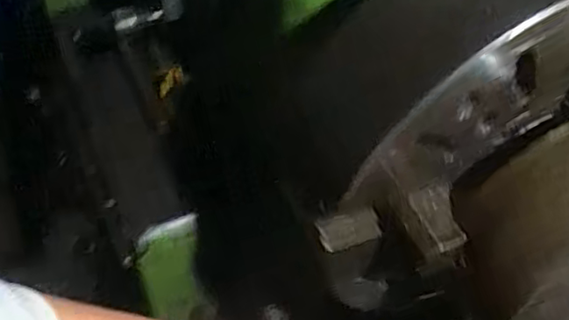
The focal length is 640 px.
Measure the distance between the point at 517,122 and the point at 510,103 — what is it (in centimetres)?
3.6

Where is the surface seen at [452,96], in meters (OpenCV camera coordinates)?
(0.108, -0.041, 0.408)

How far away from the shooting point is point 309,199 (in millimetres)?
602

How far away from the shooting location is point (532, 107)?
0.46 metres

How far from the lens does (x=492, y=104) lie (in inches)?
17.31

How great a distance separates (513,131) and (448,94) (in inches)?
4.25

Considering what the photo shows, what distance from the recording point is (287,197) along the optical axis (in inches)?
23.72

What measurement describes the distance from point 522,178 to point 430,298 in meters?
0.25

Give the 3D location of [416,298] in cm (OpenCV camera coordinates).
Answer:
(13.4, 14.1, 64.8)

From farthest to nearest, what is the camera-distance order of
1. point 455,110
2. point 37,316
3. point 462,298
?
point 462,298
point 455,110
point 37,316

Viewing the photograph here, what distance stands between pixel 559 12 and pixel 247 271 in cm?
39.0

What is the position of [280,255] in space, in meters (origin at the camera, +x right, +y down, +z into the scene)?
(-0.003, 0.094, 0.634)

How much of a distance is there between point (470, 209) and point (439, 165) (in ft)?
0.13

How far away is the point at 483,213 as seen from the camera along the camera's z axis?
17.88 inches

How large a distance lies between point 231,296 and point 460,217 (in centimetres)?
28.1

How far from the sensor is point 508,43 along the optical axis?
0.39 m

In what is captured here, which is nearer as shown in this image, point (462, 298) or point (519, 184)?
point (519, 184)

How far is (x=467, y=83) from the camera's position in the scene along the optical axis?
1.325ft

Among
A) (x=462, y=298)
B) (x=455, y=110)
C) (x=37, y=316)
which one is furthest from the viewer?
(x=462, y=298)

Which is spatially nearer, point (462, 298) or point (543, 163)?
point (543, 163)

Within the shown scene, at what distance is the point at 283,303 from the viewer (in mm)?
658

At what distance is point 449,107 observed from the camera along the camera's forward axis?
41.5 cm
